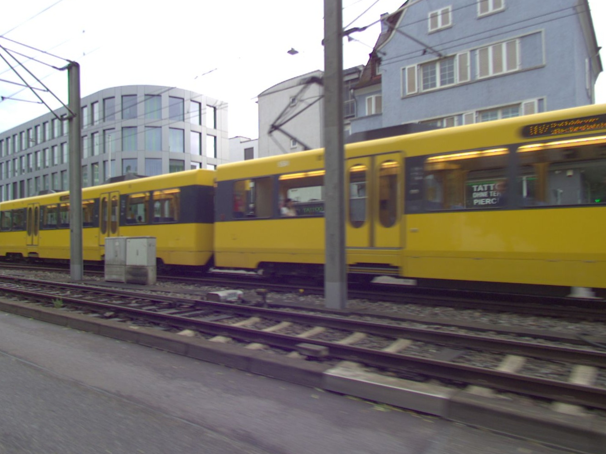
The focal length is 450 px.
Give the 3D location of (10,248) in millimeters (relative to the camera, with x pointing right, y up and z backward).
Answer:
(-15599, -1085, -22481)

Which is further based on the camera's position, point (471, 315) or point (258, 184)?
point (258, 184)

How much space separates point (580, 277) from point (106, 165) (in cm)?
5003

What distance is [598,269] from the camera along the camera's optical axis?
26.1ft

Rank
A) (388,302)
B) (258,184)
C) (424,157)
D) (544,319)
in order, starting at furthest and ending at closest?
(258,184), (388,302), (424,157), (544,319)

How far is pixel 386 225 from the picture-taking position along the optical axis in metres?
10.1

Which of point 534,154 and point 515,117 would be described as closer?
point 515,117

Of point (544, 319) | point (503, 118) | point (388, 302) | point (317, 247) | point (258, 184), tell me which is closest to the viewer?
point (544, 319)

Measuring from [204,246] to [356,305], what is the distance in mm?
5661

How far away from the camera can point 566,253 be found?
26.8 feet

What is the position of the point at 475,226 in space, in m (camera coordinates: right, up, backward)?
(3.21, 0.01, -9.01)

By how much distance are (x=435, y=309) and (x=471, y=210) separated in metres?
1.98

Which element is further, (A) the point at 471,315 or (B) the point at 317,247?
(B) the point at 317,247

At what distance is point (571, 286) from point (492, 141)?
110 inches

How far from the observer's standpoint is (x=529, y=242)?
849cm

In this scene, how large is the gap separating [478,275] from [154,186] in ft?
34.9

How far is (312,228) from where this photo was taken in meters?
11.1

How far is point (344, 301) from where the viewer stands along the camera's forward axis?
9.08 m

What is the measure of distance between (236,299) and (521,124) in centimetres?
643

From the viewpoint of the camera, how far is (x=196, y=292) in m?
11.3

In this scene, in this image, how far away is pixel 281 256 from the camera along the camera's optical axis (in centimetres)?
1172

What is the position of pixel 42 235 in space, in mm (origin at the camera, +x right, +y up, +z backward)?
(-12473, -383, -20356)

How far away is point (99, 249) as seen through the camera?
17.1m
